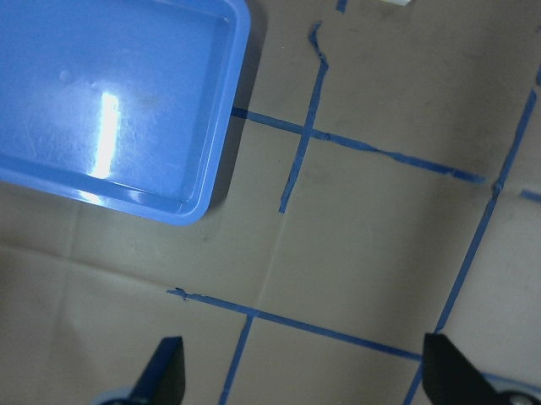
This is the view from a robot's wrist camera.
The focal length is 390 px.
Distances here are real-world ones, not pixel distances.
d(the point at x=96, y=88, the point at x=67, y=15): 8.4 cm
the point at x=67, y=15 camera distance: 43.9 cm
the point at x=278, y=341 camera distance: 51.5 cm
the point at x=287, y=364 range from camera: 52.2 cm
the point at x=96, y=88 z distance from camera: 45.5 cm
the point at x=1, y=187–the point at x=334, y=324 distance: 45.1 cm
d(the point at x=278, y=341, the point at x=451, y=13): 44.1 cm
